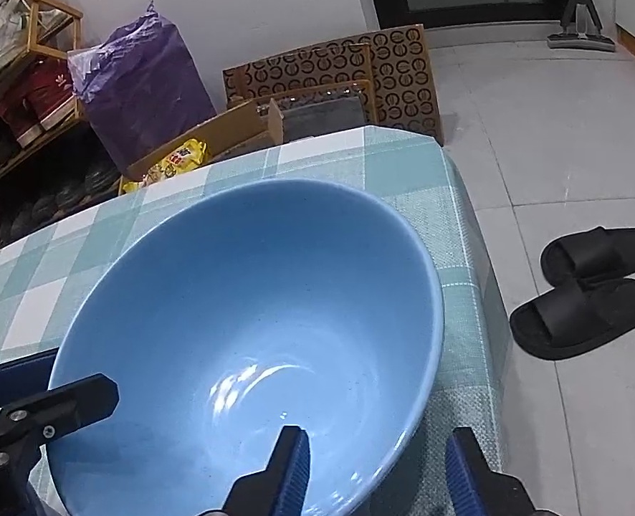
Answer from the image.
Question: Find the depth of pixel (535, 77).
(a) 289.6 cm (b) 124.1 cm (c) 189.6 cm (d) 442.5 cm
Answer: (b) 124.1 cm

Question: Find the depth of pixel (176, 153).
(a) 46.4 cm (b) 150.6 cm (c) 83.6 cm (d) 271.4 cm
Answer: (c) 83.6 cm

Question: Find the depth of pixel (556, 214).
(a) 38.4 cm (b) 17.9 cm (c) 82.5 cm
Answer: (c) 82.5 cm

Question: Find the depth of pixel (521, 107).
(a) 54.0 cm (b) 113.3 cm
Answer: (b) 113.3 cm

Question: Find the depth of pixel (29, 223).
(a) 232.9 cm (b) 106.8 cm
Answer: (b) 106.8 cm

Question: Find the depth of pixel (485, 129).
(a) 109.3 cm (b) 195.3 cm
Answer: (a) 109.3 cm

